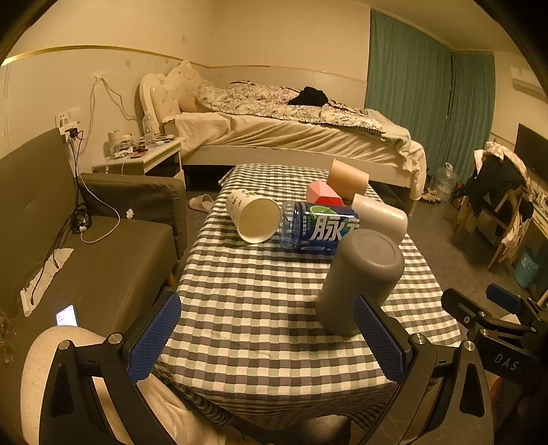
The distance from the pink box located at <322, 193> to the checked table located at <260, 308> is 211 mm.
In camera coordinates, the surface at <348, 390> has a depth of 149 mm.
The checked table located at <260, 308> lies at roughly 226 mm from the camera.
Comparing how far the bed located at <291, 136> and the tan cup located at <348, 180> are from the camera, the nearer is the tan cup.
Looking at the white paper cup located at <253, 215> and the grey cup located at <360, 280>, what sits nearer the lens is the grey cup.
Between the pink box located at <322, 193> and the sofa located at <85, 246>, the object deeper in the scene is the sofa.
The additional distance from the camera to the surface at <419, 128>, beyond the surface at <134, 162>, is 1465 mm.
